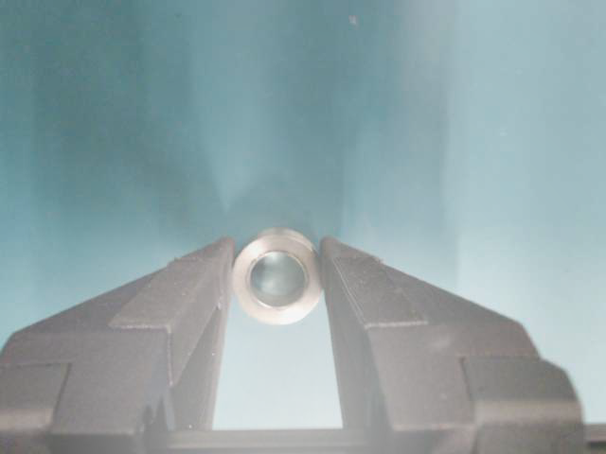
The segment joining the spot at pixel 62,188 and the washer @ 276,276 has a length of 6.3 cm.
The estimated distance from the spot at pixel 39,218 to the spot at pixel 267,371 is 7.6 cm.
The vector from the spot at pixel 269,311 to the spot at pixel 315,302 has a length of 1.3 cm.
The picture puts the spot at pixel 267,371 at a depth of 17.2 cm.
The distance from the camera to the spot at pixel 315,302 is 16.2 cm.
